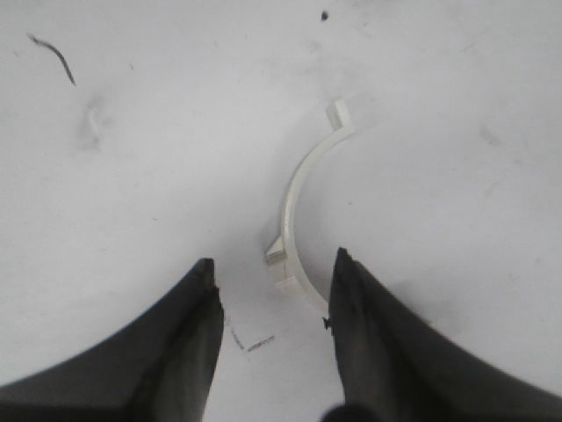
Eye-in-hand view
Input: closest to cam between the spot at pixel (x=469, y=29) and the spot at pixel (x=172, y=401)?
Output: spot at pixel (x=172, y=401)
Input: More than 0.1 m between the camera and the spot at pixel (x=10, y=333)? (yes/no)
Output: Yes.
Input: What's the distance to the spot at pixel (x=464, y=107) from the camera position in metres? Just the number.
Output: 0.256
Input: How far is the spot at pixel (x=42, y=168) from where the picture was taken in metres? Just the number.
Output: 0.235
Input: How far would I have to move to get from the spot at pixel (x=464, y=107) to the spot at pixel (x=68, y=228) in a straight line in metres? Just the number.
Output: 0.234
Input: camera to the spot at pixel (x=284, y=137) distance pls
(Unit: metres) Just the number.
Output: 0.246
